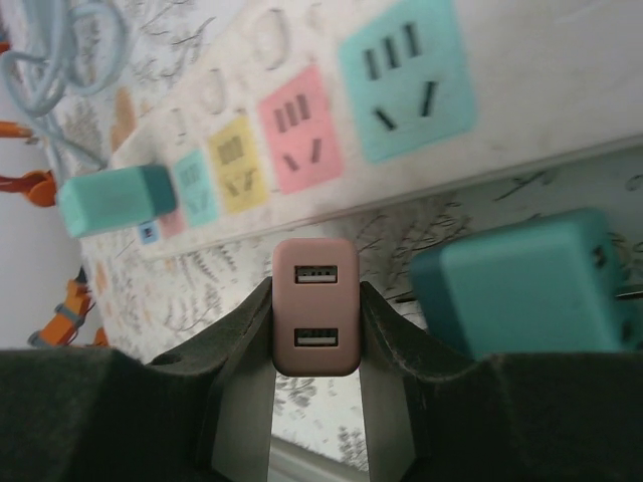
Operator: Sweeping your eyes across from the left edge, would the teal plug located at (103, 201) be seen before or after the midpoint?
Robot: before
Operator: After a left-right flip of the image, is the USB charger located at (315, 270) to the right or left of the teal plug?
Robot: left
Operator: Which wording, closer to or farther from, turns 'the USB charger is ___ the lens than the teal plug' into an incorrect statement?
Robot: farther from
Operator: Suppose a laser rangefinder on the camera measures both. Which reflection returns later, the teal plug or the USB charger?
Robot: the teal plug
